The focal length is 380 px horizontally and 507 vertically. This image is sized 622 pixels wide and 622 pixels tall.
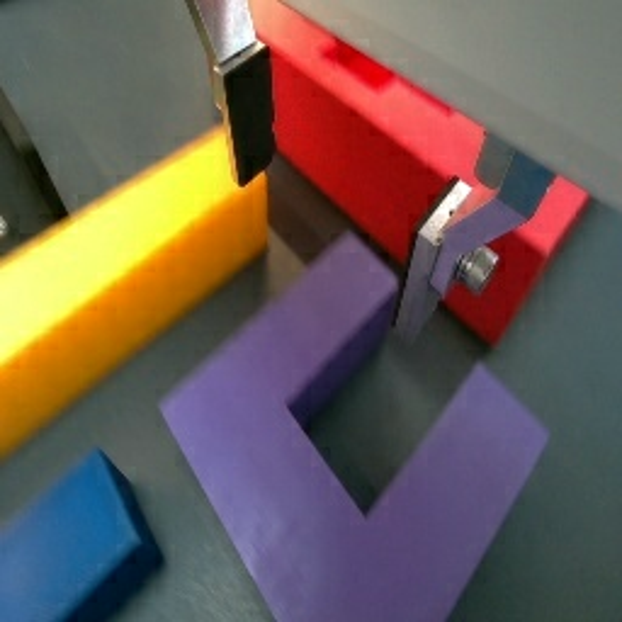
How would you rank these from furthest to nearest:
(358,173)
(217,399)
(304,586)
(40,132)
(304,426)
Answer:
(40,132)
(358,173)
(304,426)
(217,399)
(304,586)

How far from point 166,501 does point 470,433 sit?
119mm

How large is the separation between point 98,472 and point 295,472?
0.066 meters

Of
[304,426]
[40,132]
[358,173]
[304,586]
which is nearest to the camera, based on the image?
[304,586]

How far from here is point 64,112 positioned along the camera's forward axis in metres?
0.269

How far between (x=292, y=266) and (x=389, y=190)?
5.9cm

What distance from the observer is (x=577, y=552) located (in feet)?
0.475

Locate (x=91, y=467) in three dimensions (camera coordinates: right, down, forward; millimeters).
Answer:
(-72, 40, 128)

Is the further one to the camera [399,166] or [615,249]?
[615,249]

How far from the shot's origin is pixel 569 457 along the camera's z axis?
16.1cm

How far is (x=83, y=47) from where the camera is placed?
309 mm

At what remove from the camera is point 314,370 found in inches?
5.72

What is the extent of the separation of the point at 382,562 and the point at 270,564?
0.034 meters

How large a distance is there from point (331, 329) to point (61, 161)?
0.207m

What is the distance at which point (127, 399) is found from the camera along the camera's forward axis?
171 mm

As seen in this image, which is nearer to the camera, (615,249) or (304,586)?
(304,586)

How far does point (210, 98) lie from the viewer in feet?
0.910

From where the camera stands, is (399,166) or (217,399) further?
(399,166)

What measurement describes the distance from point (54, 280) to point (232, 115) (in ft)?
0.291

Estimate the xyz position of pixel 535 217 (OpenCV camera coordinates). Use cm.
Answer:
(9.1, -2.7, 14.8)

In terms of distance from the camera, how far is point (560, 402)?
172mm

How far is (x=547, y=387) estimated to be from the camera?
175 millimetres

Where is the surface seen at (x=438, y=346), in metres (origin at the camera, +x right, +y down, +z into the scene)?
(0.066, 0.013, 0.185)
